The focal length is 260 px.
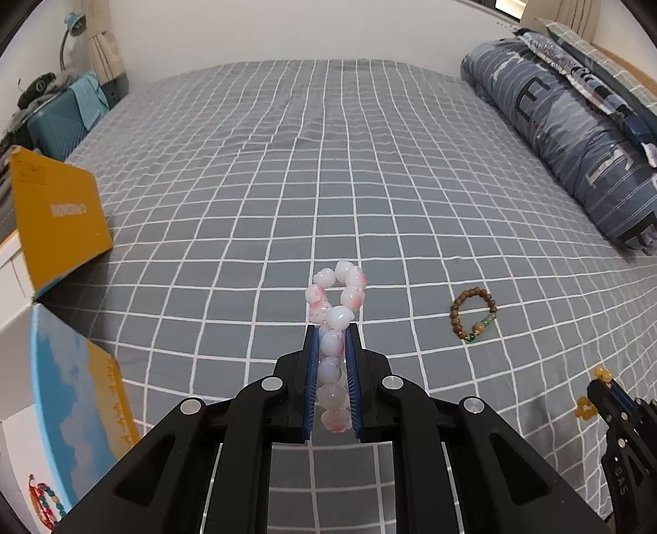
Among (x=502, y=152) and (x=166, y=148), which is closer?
(x=166, y=148)

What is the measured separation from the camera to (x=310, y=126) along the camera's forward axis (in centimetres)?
50.2

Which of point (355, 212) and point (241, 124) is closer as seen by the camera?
point (355, 212)

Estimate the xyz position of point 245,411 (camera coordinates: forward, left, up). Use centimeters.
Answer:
(6.0, 2.2, -3.8)

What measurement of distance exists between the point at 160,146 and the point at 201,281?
1.444 feet

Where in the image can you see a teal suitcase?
[58,124]

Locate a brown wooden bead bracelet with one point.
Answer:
(473,313)

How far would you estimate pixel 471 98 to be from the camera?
683 mm

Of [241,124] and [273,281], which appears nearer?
[273,281]

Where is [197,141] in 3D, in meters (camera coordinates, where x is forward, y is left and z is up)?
(0.473, 0.282, 0.273)

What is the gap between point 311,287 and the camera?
13.3cm

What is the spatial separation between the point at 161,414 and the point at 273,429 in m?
0.189

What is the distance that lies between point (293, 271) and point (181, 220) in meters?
0.183

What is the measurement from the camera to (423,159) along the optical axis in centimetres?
44.9

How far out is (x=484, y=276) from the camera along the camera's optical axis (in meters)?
0.274

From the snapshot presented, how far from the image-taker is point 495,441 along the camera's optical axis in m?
0.046

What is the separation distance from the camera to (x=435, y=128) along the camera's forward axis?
548 millimetres

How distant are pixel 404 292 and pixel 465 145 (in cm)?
47.0

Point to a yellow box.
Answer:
(58, 224)

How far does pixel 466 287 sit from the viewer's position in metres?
0.264
